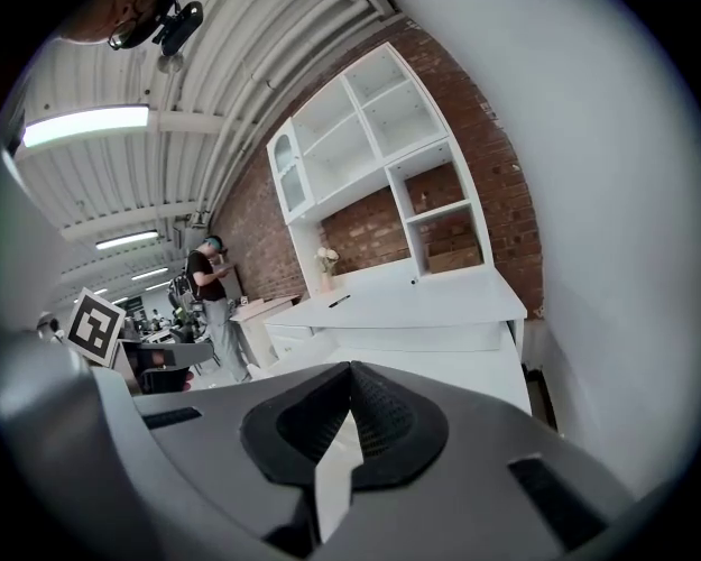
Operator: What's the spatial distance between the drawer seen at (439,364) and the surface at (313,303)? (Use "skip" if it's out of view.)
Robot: I'd say 70.1cm.
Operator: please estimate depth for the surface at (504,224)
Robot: I'd say 63.8cm.
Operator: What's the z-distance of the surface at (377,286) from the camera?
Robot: The surface at (377,286) sits about 83.5cm away.
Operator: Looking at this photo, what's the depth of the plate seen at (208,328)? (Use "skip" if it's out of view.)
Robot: skip
